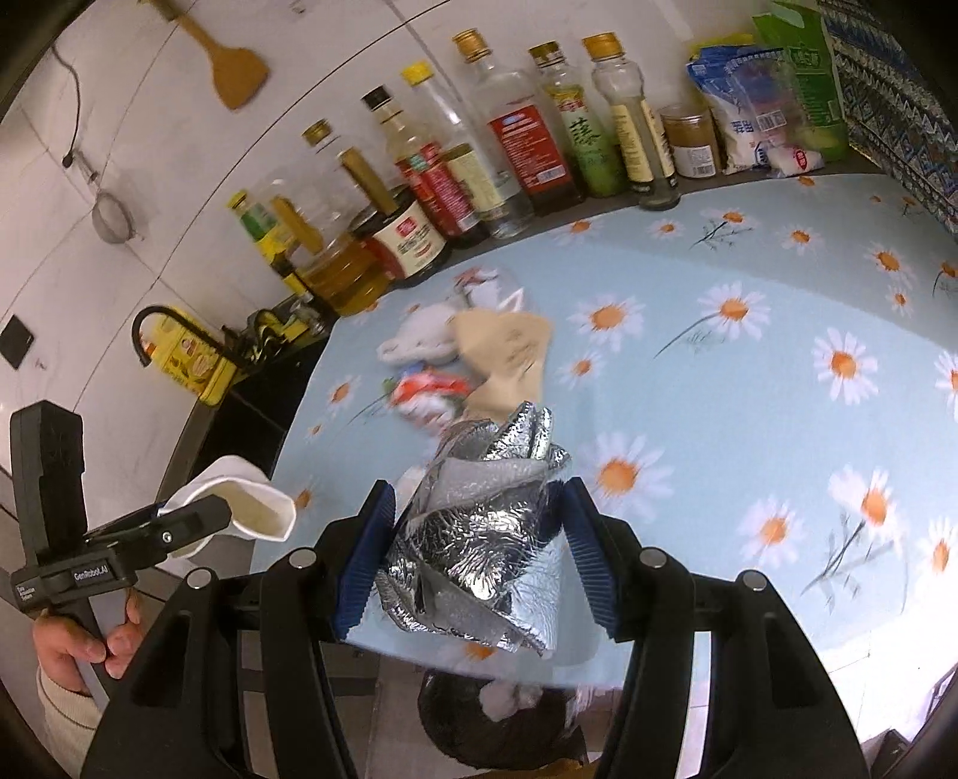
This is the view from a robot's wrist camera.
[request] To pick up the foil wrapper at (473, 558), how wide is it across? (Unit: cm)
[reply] 5.0
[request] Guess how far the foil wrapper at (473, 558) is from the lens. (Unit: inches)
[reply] 3.8
